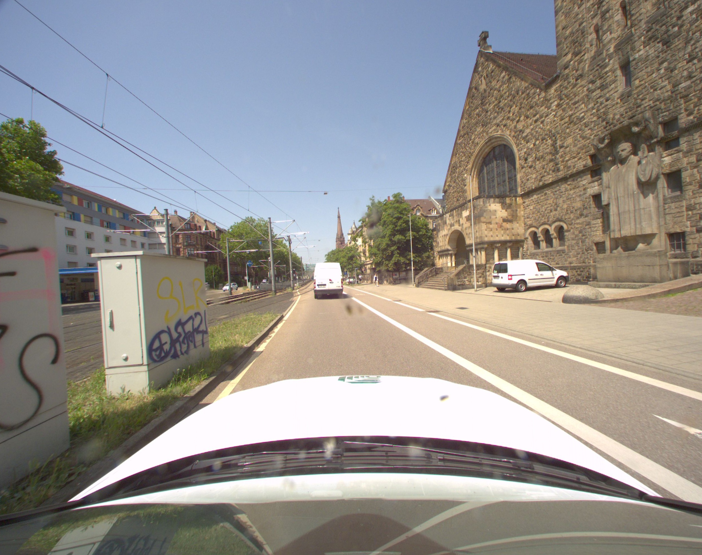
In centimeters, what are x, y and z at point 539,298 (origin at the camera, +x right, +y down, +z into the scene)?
(817, 99, 1171)

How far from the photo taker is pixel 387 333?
266 inches

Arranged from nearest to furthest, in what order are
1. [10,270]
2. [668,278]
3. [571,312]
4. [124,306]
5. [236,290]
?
[10,270], [124,306], [571,312], [668,278], [236,290]

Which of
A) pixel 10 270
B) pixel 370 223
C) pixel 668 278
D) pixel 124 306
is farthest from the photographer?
pixel 370 223

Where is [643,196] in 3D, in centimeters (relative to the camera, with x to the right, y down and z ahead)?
(1368, -371, 1249)

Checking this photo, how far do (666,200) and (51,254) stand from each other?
1961 cm

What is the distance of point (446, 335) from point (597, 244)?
14.9 meters

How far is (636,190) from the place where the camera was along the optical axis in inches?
499

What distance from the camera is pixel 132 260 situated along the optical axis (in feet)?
10.8

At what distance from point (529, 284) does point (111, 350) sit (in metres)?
17.3

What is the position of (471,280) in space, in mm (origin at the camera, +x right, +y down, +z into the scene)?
(8480, 318, 19304)

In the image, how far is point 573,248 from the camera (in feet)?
53.9

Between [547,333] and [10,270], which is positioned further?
[547,333]

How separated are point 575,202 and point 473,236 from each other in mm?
6337

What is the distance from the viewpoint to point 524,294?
1338 cm

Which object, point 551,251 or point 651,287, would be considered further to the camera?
point 551,251

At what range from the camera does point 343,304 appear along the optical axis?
13.9 metres

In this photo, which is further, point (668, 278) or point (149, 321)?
point (668, 278)

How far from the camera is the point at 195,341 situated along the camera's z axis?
14.4 feet

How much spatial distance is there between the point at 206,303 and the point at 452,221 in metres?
22.5

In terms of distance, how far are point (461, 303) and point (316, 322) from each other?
6.98 m

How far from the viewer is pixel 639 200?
12.6 m

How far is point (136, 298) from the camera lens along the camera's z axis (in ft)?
10.9
